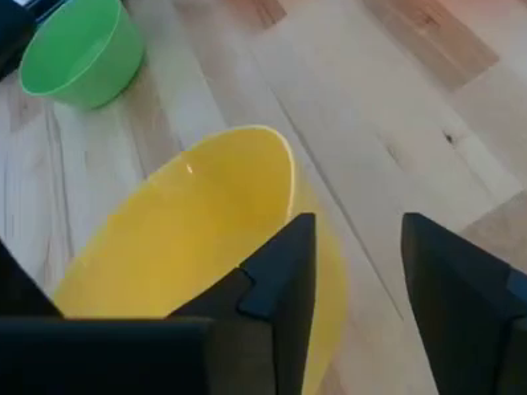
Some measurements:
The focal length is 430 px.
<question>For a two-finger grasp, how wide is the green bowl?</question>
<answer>10.1 centimetres</answer>
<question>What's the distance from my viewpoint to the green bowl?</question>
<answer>43.8 centimetres</answer>
